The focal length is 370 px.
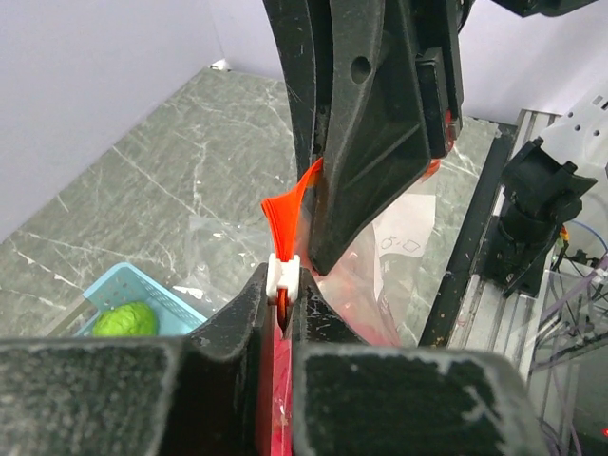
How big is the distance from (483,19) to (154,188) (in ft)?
2.099

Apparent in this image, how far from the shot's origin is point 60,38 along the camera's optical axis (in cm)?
62.5

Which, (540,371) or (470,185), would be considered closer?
(470,185)

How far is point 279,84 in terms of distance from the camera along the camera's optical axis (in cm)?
84.9

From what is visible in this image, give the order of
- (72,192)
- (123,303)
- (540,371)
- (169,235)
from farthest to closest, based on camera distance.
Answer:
(540,371), (72,192), (169,235), (123,303)

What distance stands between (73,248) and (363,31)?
649 mm

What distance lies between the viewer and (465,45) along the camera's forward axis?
0.651 meters

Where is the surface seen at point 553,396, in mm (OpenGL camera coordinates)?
(590, -391, -865)

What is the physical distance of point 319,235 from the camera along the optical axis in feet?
0.494

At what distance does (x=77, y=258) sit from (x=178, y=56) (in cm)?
52.0

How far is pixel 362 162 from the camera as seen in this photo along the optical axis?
0.157 metres

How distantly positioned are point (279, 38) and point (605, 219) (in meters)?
0.863

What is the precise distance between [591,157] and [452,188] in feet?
0.758

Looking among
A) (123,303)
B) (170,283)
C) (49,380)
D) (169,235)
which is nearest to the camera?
(49,380)

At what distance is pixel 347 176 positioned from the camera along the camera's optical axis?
0.151m

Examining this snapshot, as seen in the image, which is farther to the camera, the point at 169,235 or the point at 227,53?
the point at 227,53

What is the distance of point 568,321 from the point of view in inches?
38.42

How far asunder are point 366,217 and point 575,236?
35.59 inches

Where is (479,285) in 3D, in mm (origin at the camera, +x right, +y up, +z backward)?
(235, -73, -493)

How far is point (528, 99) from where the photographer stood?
67.0 cm

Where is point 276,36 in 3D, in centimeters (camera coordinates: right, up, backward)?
(-1.1, 8.0, -15.2)

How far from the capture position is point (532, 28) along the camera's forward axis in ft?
1.917
